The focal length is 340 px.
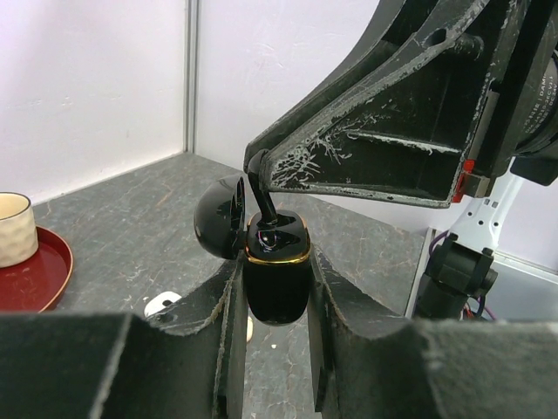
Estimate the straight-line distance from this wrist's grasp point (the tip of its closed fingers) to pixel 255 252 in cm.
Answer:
2.9

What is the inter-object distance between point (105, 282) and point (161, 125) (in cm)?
54.9

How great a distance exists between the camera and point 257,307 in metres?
0.126

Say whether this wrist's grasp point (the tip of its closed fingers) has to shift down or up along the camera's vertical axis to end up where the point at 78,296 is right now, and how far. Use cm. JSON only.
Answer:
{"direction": "down", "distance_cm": 10.4}

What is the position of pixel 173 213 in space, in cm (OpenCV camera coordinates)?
(-23.2, 0.4, 71.5)

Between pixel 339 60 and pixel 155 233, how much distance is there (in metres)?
0.549

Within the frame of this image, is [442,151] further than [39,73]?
No

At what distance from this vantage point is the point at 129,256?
1.898ft

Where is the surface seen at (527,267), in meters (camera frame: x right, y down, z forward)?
(0.528, 0.122, 0.730)

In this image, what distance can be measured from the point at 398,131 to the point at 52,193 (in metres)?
0.790

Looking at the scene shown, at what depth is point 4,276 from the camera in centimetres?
49.3

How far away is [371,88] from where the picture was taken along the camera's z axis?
0.405 ft

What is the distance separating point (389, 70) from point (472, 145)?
0.050m

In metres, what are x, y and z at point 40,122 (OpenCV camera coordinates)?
(-0.474, -0.172, 0.657)

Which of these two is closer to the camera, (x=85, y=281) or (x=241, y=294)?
(x=241, y=294)

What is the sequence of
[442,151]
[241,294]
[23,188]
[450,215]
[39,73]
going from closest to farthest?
[241,294], [442,151], [39,73], [23,188], [450,215]

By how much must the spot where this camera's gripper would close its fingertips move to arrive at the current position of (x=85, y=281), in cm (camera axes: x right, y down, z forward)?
(-30.0, 8.8, 36.5)

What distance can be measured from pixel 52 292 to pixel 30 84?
40.0 cm

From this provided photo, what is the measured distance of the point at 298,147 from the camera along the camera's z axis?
123 millimetres

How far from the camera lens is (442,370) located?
3.1 cm

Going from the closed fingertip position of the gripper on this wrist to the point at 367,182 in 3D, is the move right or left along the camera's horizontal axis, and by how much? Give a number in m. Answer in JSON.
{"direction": "right", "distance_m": 0.036}

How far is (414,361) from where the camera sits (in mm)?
37

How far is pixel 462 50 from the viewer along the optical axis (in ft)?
0.409

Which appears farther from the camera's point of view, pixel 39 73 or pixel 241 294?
pixel 39 73

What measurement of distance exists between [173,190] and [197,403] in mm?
786

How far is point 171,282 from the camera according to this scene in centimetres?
54.2

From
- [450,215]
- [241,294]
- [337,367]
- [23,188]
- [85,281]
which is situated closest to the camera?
[337,367]
